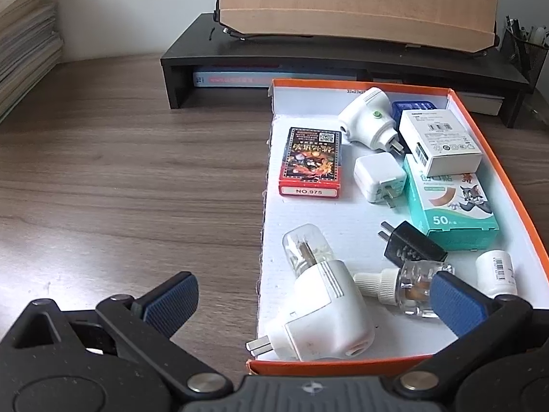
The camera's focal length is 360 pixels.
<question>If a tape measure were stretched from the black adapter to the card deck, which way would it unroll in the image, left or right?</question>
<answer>left</answer>
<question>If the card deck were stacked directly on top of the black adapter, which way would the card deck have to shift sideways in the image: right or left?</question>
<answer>right</answer>
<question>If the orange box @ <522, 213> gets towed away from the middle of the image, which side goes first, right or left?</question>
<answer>right</answer>
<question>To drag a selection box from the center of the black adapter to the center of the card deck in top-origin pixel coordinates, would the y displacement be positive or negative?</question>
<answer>negative</answer>
